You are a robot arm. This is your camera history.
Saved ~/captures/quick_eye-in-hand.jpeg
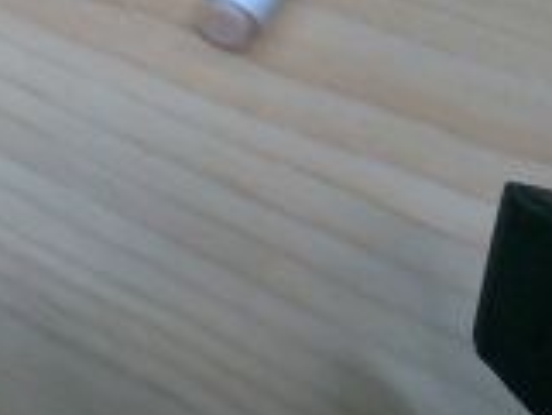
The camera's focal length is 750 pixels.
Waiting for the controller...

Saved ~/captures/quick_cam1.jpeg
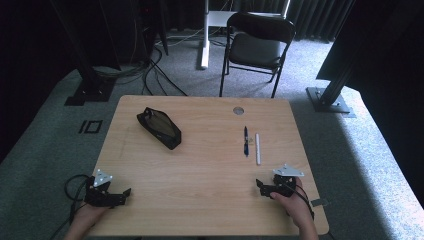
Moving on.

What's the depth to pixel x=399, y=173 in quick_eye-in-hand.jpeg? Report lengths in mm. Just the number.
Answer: 140
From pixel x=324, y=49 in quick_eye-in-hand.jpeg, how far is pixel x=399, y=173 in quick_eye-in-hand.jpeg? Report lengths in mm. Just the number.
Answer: 30
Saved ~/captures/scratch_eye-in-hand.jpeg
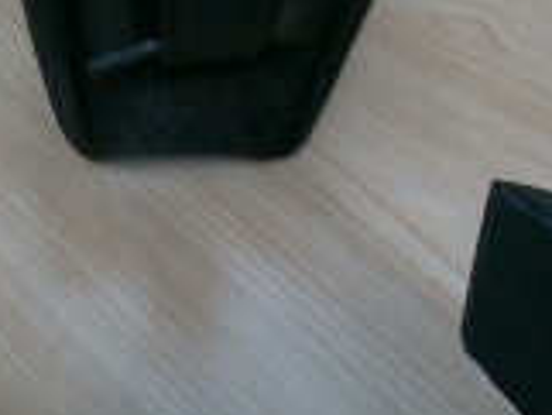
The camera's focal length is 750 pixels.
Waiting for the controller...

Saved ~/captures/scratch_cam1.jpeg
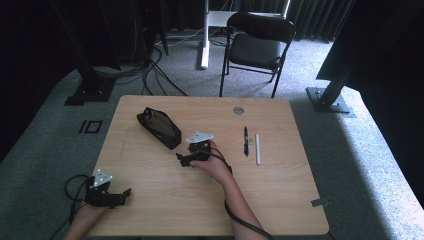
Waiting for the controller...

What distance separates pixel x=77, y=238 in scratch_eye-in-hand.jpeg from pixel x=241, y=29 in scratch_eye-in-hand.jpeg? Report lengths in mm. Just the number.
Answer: 59
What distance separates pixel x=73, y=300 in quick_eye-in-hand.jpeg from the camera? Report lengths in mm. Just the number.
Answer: 116
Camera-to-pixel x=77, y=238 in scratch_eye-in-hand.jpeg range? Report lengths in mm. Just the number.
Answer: 160
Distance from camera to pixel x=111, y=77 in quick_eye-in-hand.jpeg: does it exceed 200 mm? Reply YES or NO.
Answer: NO
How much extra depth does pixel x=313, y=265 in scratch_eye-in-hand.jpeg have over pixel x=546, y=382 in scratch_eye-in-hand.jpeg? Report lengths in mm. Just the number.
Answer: 73
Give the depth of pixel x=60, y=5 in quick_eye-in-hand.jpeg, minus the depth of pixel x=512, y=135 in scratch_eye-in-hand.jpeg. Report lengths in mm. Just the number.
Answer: -50
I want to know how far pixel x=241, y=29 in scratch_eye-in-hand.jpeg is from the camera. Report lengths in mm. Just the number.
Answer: 136
